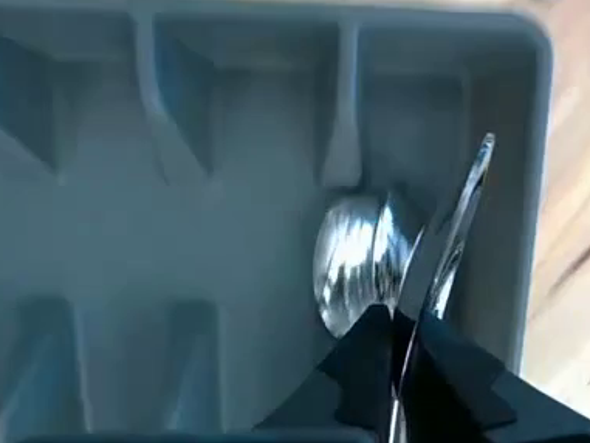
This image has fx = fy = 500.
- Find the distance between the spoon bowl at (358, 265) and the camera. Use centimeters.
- I'd say 18.6cm.
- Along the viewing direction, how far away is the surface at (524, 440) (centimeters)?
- Around 5.0cm.
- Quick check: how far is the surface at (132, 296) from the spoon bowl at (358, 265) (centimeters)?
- Somewhere around 9.6cm.
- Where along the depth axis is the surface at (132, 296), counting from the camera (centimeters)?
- It's about 21.4cm away.
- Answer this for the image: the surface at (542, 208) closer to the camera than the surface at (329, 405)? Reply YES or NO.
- NO
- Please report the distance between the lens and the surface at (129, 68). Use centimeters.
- The depth is 19.9cm.
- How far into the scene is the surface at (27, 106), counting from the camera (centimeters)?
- 19.5cm.
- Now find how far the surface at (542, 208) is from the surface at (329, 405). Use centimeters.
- roughly 16.8cm
